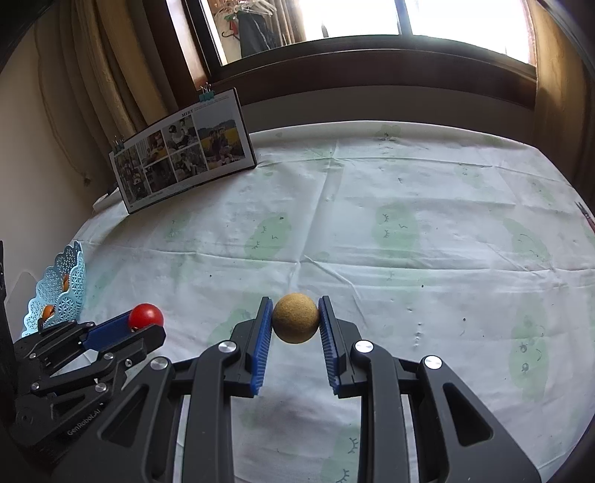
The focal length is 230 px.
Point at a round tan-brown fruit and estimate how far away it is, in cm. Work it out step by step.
Location: (296, 317)
Edge pixels: (296, 292), (296, 344)
Span in pixels = 344 - 292 = 52 px
True span ≈ 2.7 cm
Depth = focal length × true span / span in pixels = 230 × 2.7 / 52 = 11.9 cm
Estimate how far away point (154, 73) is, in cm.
54.4
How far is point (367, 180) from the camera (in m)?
0.26
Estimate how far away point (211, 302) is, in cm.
18.5
